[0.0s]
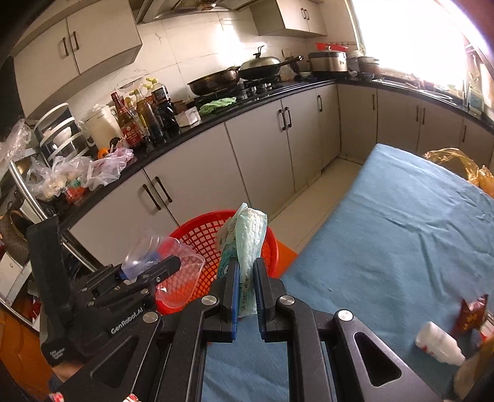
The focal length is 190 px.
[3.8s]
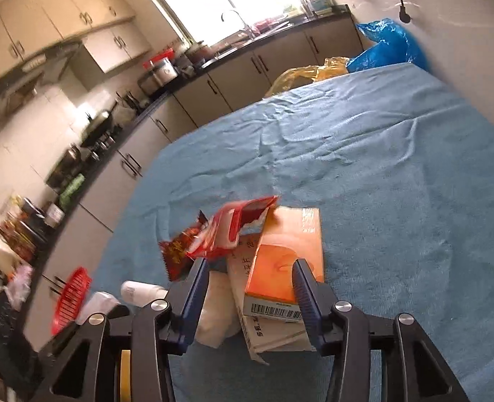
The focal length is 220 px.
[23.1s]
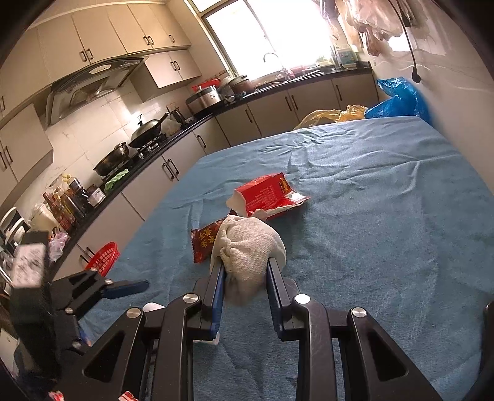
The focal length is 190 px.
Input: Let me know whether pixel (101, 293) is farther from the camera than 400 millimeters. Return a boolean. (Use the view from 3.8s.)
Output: False
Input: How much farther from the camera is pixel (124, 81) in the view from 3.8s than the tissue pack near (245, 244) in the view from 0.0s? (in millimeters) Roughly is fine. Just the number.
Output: 1572
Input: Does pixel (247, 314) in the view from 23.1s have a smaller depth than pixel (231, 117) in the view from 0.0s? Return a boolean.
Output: True
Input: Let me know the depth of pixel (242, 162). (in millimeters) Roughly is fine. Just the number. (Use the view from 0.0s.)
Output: 907
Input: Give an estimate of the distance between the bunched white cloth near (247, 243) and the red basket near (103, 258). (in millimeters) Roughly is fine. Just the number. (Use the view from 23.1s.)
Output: 563
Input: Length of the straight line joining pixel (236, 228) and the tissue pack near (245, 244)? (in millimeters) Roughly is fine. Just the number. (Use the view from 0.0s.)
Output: 16
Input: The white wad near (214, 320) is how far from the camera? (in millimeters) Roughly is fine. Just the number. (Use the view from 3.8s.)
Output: 140
